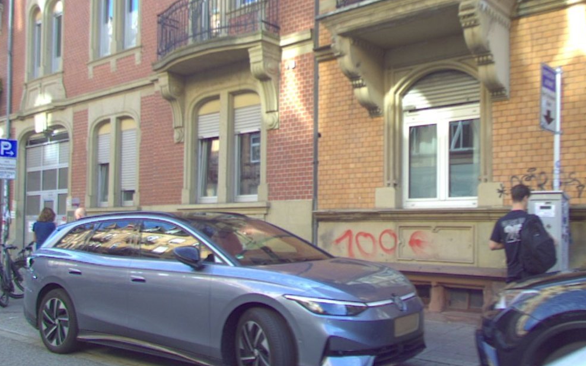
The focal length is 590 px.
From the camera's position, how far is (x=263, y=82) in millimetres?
10495

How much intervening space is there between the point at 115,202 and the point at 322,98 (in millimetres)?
6598

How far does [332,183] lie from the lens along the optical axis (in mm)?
9533

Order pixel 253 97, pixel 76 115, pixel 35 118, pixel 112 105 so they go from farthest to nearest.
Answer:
pixel 35 118, pixel 76 115, pixel 112 105, pixel 253 97

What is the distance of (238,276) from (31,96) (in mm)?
14401

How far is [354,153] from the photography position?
929cm

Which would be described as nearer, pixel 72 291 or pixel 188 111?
pixel 72 291

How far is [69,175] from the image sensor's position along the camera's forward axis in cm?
1544

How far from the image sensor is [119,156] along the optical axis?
559 inches

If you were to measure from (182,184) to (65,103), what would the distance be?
17.8 feet

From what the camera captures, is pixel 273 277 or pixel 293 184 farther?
pixel 293 184

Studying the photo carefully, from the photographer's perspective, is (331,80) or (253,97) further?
(253,97)

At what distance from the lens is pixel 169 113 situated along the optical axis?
41.4ft

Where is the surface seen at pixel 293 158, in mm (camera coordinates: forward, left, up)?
(10104, -4, 399)

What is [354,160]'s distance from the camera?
30.5ft

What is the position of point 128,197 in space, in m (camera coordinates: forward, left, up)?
(14.33, 3.97, -0.34)

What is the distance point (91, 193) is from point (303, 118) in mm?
7172

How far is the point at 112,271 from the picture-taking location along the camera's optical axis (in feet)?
19.5

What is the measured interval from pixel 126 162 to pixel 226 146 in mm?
3862

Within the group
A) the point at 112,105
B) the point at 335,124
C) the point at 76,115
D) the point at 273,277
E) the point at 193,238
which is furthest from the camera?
the point at 76,115

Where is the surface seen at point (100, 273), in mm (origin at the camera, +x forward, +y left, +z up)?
(6077, 1973, -901)

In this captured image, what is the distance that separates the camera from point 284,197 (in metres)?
10.2

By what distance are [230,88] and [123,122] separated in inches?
162
